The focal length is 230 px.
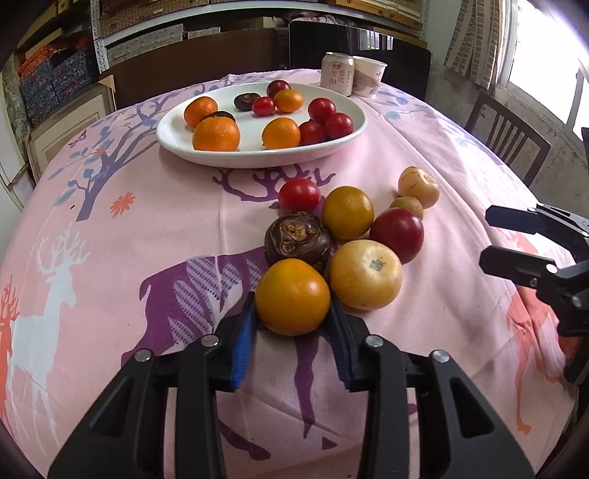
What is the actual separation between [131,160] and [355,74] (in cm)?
41.8

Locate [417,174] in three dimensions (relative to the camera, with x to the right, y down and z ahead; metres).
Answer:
(0.108, -0.059, 0.166)

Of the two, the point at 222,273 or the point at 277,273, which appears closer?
the point at 277,273

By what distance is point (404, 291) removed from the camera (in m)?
0.14

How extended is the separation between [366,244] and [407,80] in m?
1.48

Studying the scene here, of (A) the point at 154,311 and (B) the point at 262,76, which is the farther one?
(B) the point at 262,76

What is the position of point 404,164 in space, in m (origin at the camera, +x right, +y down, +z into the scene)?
(0.131, -0.091, 0.228)

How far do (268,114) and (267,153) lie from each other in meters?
0.15

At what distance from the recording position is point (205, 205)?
17.5 centimetres

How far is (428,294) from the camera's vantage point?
0.14 m

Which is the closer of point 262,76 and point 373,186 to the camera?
point 373,186

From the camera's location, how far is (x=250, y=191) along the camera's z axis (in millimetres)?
187

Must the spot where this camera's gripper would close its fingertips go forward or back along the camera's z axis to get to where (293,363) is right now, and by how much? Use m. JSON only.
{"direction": "back", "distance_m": 0.020}

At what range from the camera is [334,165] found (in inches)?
8.32

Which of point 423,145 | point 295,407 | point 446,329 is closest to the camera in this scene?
point 295,407

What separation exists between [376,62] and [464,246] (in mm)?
422

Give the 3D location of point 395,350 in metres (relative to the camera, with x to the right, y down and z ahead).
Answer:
(0.038, 0.039, 0.069)

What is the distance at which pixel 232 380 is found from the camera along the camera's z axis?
0.06 meters

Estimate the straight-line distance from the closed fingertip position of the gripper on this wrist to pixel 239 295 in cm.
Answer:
3.1

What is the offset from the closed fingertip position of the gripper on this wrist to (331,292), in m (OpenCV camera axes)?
(0.022, -0.008, -0.012)

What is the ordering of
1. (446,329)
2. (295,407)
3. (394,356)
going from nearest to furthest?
1. (394,356)
2. (295,407)
3. (446,329)

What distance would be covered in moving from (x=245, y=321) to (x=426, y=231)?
162mm

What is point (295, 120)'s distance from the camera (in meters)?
0.27

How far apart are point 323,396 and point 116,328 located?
13.8 cm

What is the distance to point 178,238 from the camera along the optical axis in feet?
0.51

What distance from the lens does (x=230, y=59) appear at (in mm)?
773

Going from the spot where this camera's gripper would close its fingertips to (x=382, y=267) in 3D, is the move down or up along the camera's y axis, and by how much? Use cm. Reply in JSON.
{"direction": "up", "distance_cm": 2.1}
